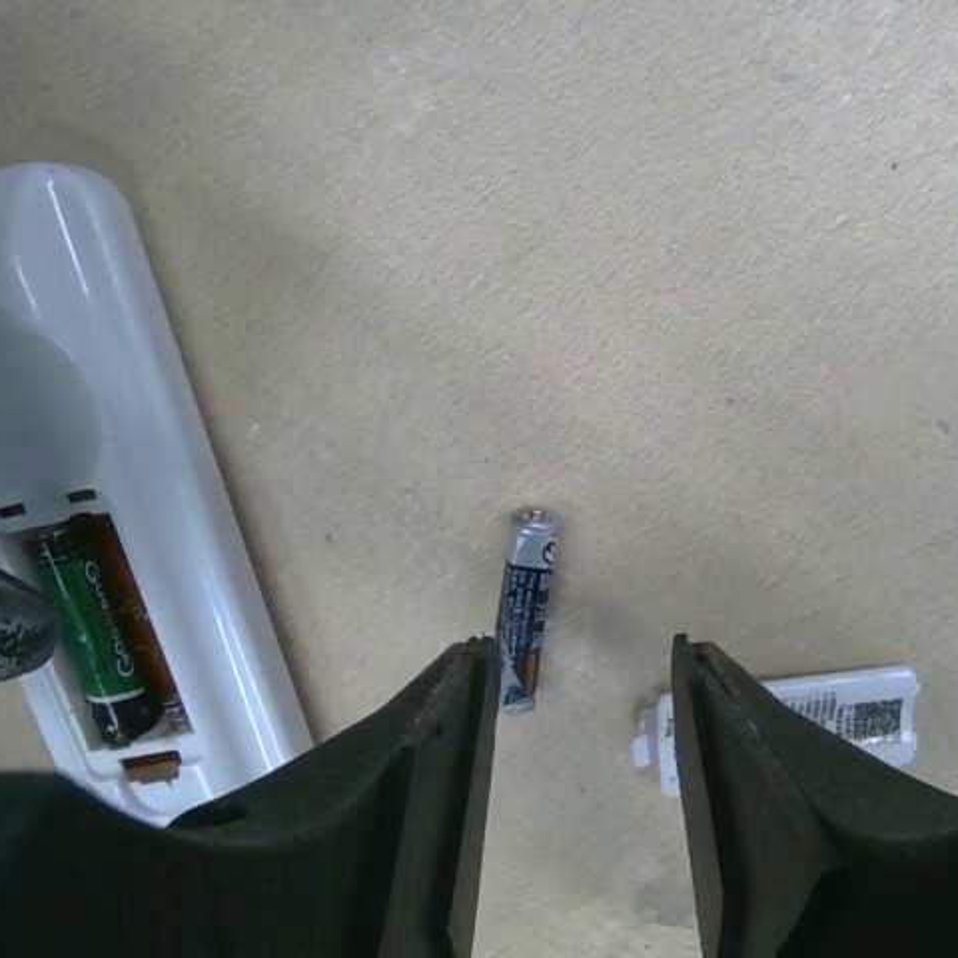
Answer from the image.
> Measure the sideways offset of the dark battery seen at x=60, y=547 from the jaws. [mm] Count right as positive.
-96
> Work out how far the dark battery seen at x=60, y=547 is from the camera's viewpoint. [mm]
157
